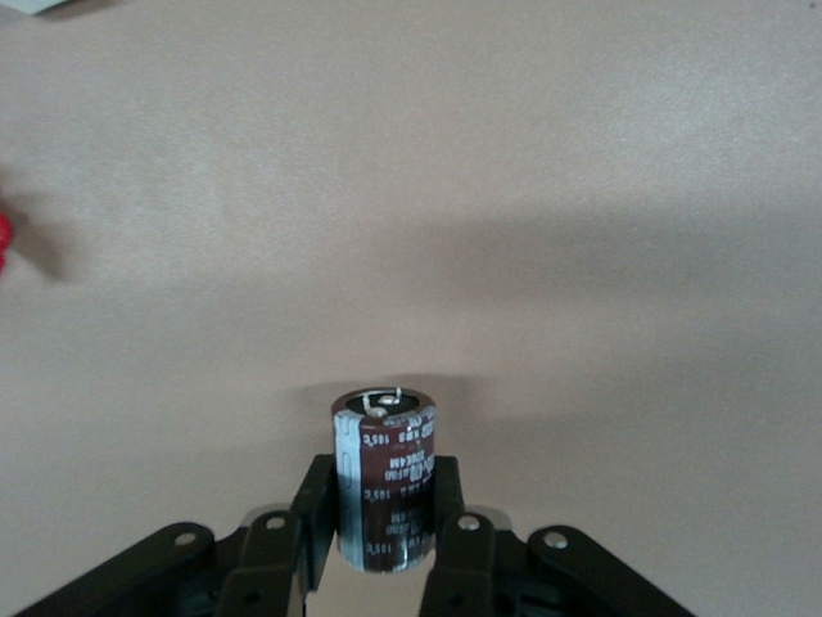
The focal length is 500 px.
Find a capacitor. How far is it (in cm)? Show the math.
Position in the image: (383, 424)
Endpoints: (383, 388), (383, 571)
Apparent span = 571 - 388 = 183 px
Actual span ≈ 5.1 cm
Depth = focal length × actual span / apparent span = 500 × 5.1 / 183 = 13.9 cm
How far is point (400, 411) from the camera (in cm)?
13.9
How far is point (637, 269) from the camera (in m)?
0.171
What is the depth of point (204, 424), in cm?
18.5
